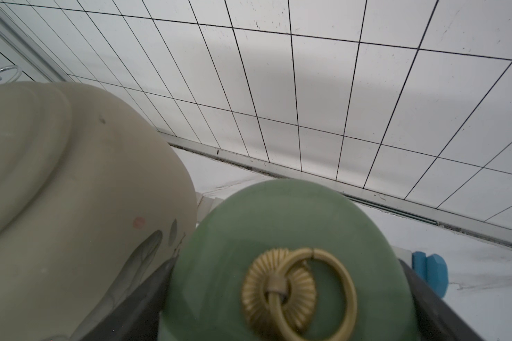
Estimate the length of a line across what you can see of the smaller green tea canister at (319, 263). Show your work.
Actual size ≈ 7.3 cm
Endpoints: (175, 263), (400, 263)
Size in the image = 400 − 175 = 225 px
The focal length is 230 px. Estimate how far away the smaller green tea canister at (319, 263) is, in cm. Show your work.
Depth = focal length × actual size / size in the image = 230 × 7.3 / 225 = 7.5 cm
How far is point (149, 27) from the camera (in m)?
0.34
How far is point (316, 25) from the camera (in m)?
0.25
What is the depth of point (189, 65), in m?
0.38
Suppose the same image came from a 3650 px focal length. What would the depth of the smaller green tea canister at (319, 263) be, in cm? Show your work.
Depth = focal length × actual size / size in the image = 3650 × 7.3 / 225 = 118.4 cm
